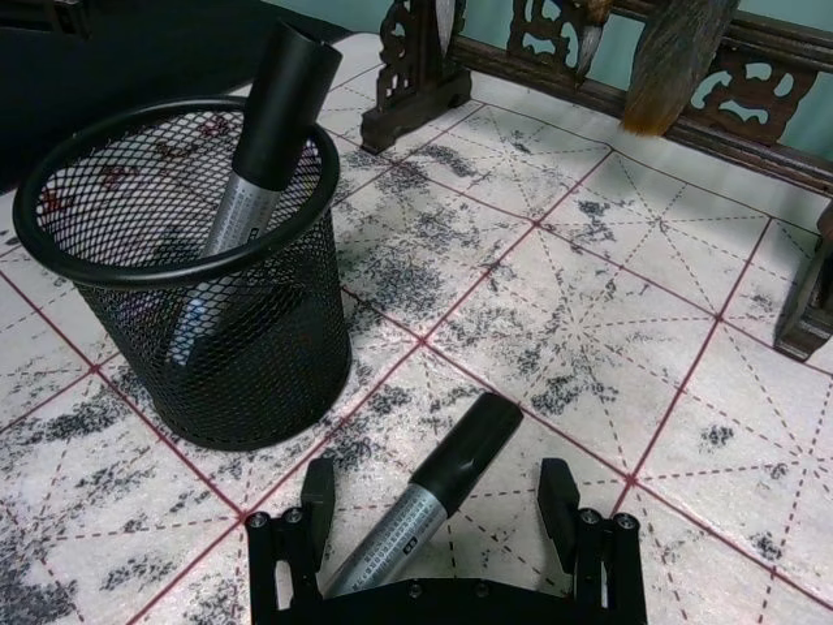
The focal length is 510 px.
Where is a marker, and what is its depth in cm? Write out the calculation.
Location: (444, 481)
Opposite edges: (406, 489), (446, 520)
Apparent span = √((446 − 406)² + (520 − 489)²) = 51 px
Physical span ≈ 1.7 cm
Distance from the camera = focal length × physical span ÷ apparent span = 510 × 1.7 ÷ 51 = 17.0 cm
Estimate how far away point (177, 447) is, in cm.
19.6
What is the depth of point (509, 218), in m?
0.286
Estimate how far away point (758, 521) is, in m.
0.180
